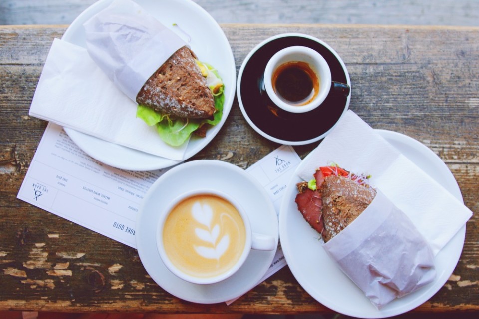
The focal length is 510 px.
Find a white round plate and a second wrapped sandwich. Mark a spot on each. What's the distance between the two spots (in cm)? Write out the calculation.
White round plate: pixel (227, 186), depth ≈ 55.0 cm
Second wrapped sandwich: pixel (365, 235), depth ≈ 51.8 cm
Offset in the image plane ≈ 14.9 cm
Depth offset = 55.0 - 51.8 = 3.2 cm
Distance = √(offset in the image plane² + depth offset²) = √(14.9² + 3.2²) = 15.2 cm
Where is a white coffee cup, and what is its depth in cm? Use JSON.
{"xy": [207, 236], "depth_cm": 51.9}
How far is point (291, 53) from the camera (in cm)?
53.1
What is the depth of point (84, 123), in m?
0.55
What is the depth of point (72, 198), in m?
0.58
